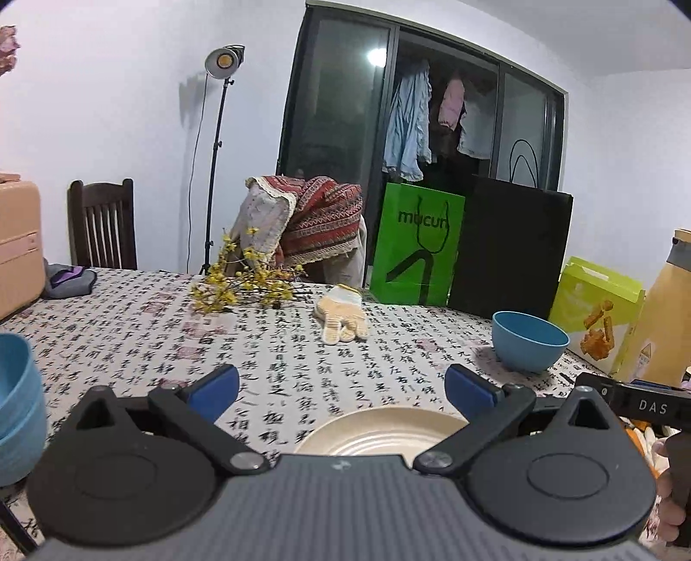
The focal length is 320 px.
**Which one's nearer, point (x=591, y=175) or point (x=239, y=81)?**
point (x=239, y=81)

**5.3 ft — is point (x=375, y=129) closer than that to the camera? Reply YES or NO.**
NO

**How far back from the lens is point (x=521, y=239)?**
2.2 ft

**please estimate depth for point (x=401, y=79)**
8.4 ft

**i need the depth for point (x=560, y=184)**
7.8 ft

